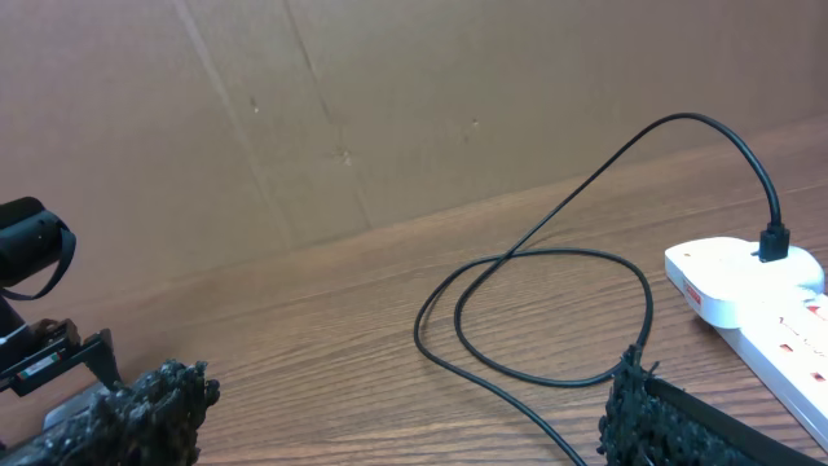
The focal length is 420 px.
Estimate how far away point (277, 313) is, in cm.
52.1
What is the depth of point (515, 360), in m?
0.336
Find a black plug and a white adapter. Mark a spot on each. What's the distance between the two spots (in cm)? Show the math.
Black plug: pixel (774, 240), depth ≈ 25.9 cm
White adapter: pixel (757, 298), depth ≈ 25.9 cm
Difference across the image ≈ 3.8 cm
Depth difference = 25.9 - 25.9 = 0.0 cm
Total distance = √(difference across the image² + depth difference²) = √(3.8² + 0.0²) = 3.8 cm
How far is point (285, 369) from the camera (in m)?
0.417
